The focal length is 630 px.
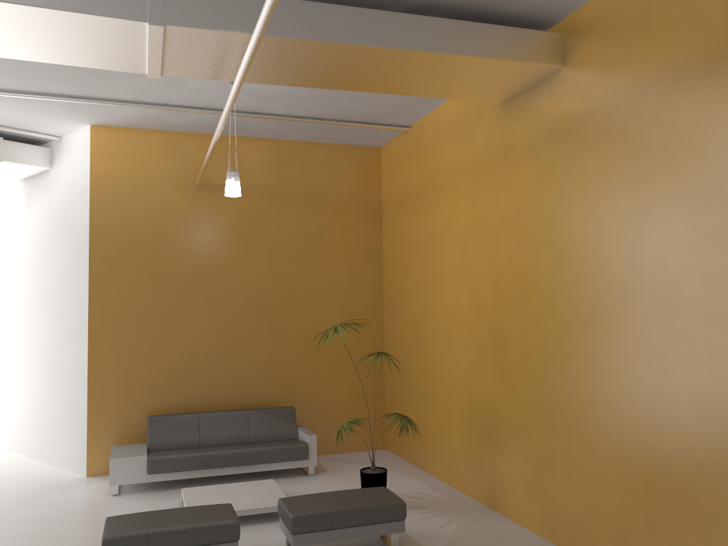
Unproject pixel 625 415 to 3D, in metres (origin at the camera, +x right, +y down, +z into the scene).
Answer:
(1.93, 1.05, 4.66)

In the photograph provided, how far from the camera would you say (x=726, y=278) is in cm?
385

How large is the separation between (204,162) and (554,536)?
17.4ft

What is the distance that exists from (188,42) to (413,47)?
170 cm

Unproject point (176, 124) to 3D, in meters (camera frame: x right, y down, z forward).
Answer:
(-2.45, -1.94, 8.24)

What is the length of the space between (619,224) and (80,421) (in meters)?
6.86

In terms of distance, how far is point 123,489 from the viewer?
7.35 m

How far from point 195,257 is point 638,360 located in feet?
19.3

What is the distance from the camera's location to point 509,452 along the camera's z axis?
613cm

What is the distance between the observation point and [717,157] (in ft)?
12.9

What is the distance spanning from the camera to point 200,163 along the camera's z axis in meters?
8.62

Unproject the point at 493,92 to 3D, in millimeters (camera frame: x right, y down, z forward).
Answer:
(1221, -1705, 5966)

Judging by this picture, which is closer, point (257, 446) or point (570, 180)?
point (570, 180)

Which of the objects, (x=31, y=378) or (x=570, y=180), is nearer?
(x=570, y=180)

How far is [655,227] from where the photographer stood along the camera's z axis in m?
4.39

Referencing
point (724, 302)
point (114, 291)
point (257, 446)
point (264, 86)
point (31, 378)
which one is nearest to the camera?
point (724, 302)

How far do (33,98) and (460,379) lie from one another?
5.69 meters

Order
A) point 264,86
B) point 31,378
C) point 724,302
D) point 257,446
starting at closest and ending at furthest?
1. point 724,302
2. point 264,86
3. point 257,446
4. point 31,378

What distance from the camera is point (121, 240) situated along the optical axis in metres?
8.23

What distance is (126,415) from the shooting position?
320 inches

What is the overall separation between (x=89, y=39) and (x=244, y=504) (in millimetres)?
4383

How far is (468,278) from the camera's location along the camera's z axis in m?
6.92

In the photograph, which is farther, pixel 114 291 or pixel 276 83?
pixel 114 291
